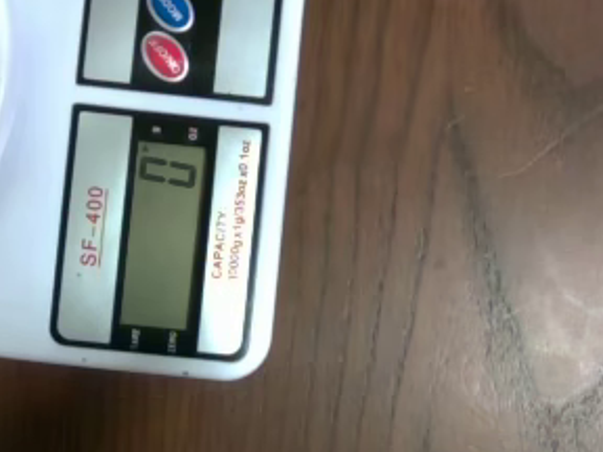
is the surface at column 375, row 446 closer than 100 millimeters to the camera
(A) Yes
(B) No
B

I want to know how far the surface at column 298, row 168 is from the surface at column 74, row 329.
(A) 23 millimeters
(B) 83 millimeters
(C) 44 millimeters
B

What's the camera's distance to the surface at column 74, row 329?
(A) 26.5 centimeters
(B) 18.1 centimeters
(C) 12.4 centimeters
B

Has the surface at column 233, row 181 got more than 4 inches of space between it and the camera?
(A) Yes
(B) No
A

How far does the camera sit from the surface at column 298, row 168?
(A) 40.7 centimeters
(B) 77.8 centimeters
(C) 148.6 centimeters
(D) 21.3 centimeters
D

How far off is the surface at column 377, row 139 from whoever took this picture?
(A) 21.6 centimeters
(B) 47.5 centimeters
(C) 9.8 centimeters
A

